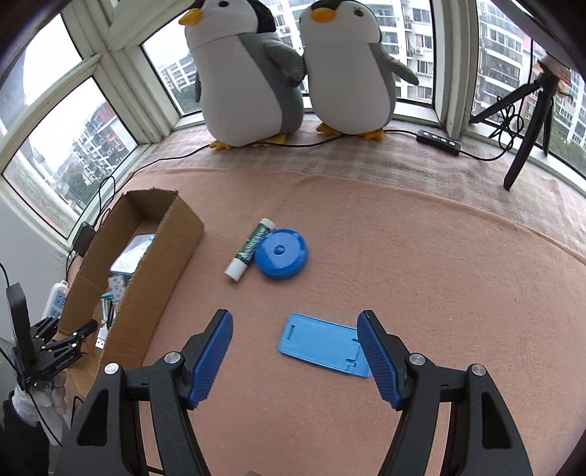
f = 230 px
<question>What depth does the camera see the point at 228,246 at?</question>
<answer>Roughly 0.247m</answer>
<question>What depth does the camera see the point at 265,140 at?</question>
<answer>Roughly 0.332m</answer>
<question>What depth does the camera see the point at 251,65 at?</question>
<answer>Roughly 0.223m</answer>
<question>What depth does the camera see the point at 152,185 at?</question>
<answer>Roughly 0.384m</answer>
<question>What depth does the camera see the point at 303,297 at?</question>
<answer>Roughly 0.197m</answer>
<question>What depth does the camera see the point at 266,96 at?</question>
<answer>Roughly 0.264m</answer>
